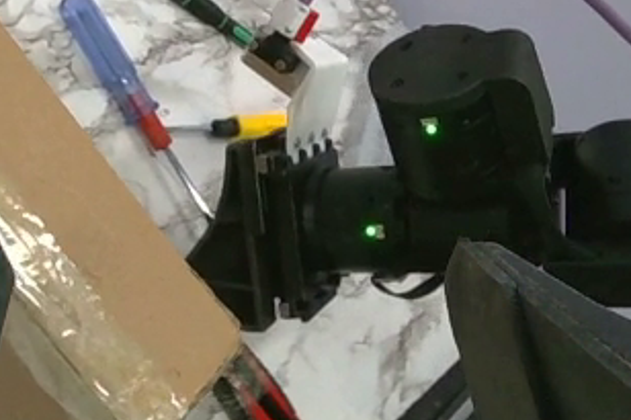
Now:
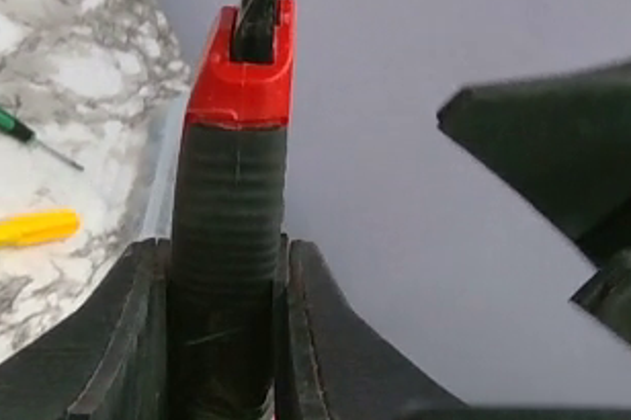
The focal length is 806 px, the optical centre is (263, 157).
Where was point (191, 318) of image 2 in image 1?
moved
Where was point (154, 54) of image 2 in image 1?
out of view
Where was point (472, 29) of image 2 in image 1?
out of view
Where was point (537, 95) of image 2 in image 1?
moved
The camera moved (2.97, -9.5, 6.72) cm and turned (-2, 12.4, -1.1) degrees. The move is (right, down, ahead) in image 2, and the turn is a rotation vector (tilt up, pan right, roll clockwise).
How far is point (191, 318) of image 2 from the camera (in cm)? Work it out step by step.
In image 1: it moved, so can't triangulate
Depth: about 12.1 cm
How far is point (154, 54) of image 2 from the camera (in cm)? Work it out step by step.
In image 1: out of view, so can't triangulate
Depth: about 74.8 cm
